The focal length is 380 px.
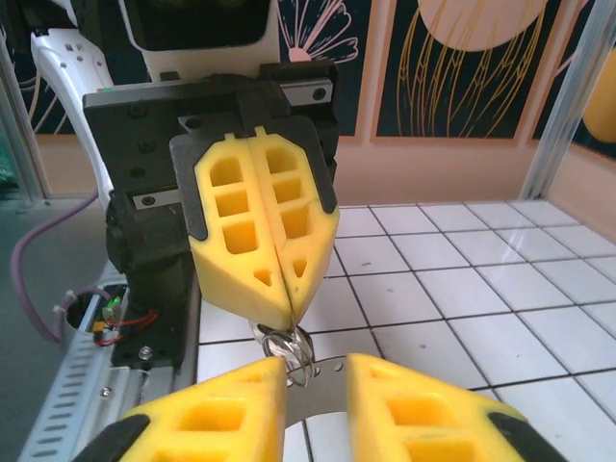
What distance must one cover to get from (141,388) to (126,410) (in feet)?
0.082

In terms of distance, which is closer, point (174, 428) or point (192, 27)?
point (174, 428)

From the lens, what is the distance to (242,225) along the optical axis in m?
0.121

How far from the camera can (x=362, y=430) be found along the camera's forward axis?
0.065 meters

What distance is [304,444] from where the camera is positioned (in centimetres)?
33.0

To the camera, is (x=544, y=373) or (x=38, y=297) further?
(x=38, y=297)

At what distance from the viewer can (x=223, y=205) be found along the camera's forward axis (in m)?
0.125

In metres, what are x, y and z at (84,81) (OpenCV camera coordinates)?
(-0.230, -0.158, 0.388)

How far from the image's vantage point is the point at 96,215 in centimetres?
63.4

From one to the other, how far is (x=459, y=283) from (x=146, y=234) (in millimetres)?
416

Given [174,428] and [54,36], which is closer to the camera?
[174,428]

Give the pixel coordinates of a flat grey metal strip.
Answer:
(327, 397)

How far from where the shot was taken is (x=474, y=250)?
24.21 inches

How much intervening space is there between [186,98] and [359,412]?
0.119 meters

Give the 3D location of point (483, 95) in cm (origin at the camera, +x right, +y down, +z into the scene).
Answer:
(34.4, -27.2, 73.8)

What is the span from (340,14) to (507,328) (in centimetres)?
53.7

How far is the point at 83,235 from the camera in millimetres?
582

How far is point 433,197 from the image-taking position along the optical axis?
2.711 ft
